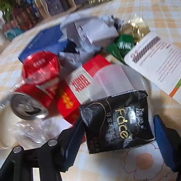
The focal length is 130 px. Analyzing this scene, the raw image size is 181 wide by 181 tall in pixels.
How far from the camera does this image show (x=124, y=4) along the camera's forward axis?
349 mm

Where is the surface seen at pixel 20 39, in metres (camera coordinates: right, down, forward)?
(-0.374, -0.250, 0.553)

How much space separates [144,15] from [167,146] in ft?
1.02

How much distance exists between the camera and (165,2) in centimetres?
28.6

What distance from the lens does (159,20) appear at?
0.750ft

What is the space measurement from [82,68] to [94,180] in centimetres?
14.0

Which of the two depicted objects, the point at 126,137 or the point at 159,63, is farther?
the point at 159,63

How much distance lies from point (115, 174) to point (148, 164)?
0.113 feet

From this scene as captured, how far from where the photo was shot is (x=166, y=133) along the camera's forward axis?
0.08 m

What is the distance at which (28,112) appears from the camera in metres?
0.15

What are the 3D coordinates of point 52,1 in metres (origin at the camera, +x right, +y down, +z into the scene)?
(-0.255, -0.510, 0.611)

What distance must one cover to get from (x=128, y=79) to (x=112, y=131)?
0.06 m

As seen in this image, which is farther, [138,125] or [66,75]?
[66,75]

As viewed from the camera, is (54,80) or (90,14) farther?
(90,14)

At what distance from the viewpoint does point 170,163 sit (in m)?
0.06

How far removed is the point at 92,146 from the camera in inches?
4.34

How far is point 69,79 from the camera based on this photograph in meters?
0.17
